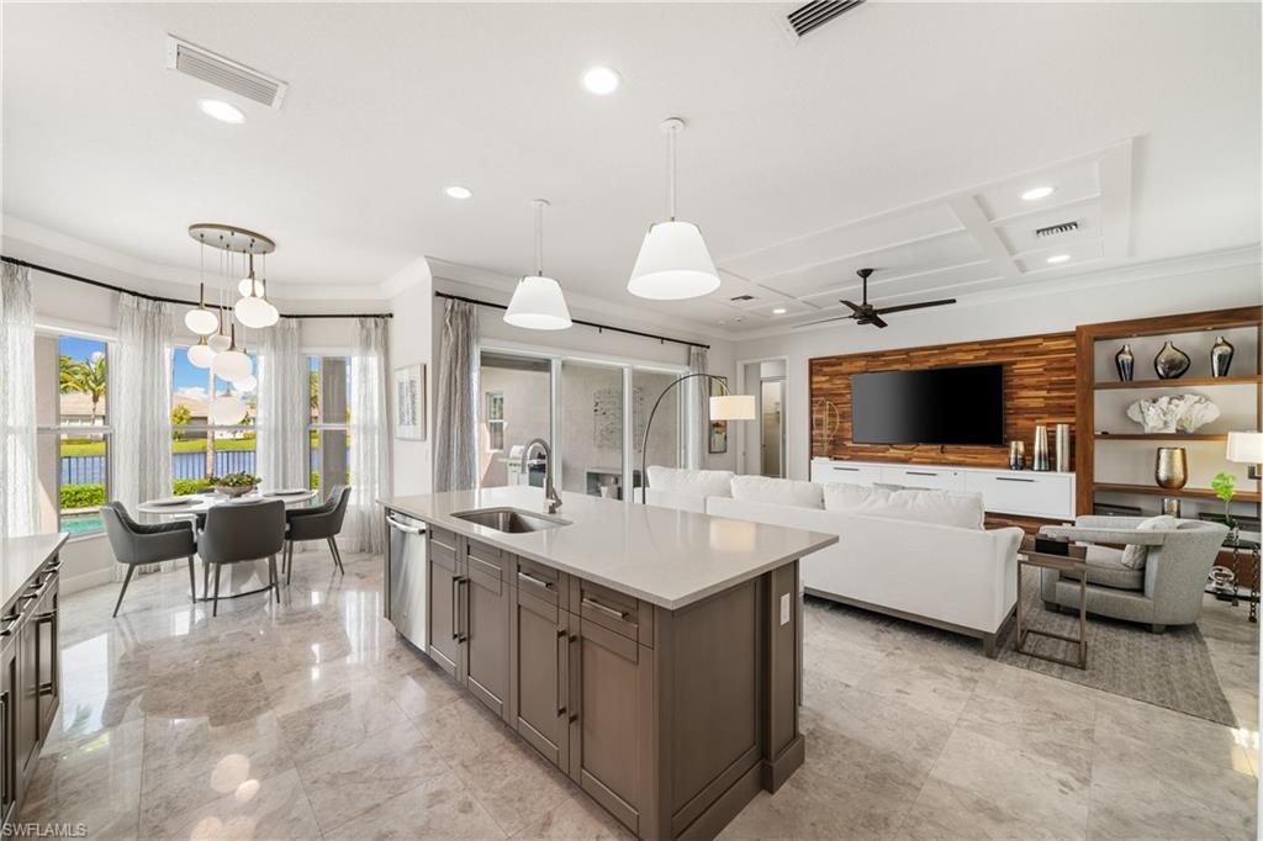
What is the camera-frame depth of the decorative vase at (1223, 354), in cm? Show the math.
Opposite edges: (1226, 337), (1214, 377)
Actual size across the line of sight ≈ 35.5 cm
Size in pixels = √((1226 − 1214)² + (377 − 337)²) = 42 px
Focal length ≈ 510 px
Distance from the camera = focal length × actual size ÷ size in pixels = 510 × 35.5 ÷ 42 = 431.1 cm
